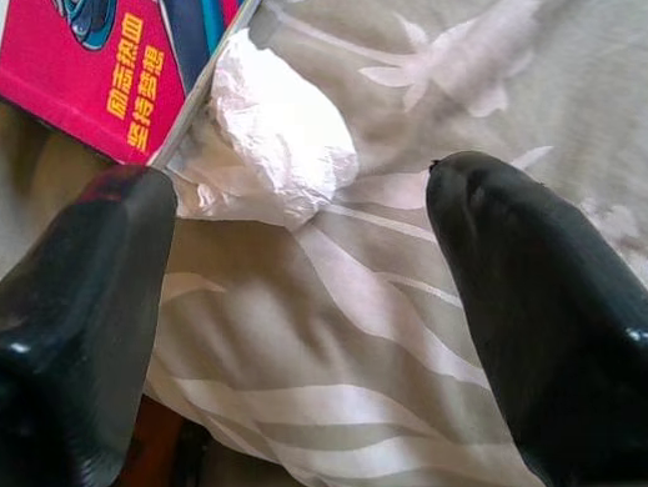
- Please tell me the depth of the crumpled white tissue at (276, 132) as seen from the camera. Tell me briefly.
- Depth: 13.5 centimeters.
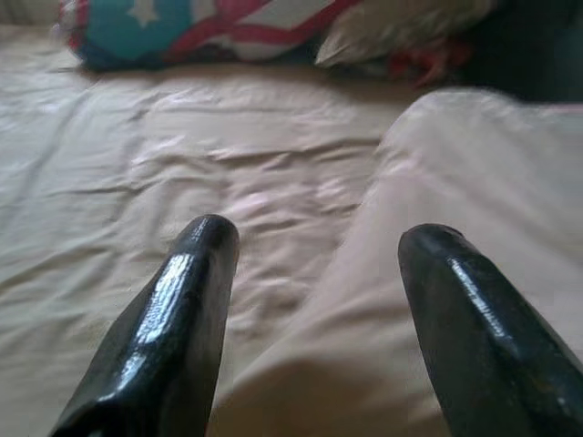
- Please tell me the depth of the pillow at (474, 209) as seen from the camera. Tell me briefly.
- Depth: 35.2 centimeters.
